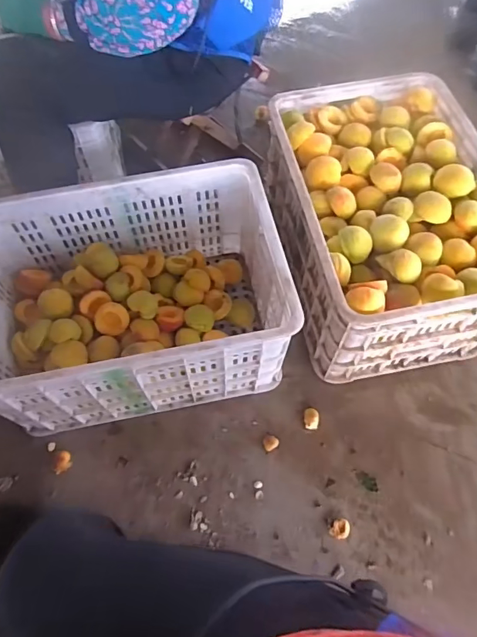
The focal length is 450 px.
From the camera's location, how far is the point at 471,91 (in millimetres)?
1421

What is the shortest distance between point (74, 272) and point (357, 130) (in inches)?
24.07

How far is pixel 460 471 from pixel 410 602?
0.25 m

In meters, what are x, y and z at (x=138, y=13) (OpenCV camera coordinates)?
(-0.148, -0.444, 0.647)

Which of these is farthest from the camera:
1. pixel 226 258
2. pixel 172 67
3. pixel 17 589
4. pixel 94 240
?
pixel 226 258

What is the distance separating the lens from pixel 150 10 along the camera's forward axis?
63.9 centimetres

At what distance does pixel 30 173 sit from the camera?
0.87 meters

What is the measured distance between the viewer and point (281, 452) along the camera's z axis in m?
0.85

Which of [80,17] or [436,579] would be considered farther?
[436,579]

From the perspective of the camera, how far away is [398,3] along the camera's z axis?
1476 mm

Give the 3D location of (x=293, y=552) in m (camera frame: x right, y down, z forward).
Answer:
(0.088, 0.388, 0.771)

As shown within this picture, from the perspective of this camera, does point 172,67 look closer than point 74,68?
No

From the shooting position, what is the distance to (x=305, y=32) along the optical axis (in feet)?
4.60

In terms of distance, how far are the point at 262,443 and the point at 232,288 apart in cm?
34.2

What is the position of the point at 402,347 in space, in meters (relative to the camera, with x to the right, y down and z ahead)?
(0.286, 0.050, 0.818)

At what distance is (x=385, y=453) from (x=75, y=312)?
64.2cm

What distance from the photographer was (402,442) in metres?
0.85

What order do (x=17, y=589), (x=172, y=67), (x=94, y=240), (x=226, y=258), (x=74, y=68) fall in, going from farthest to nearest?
(x=226, y=258), (x=94, y=240), (x=172, y=67), (x=74, y=68), (x=17, y=589)

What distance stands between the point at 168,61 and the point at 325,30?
0.86 meters

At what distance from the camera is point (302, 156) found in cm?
86.2

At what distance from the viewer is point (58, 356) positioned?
0.83 metres

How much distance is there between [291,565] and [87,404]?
0.45m

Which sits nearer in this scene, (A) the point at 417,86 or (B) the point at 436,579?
(B) the point at 436,579
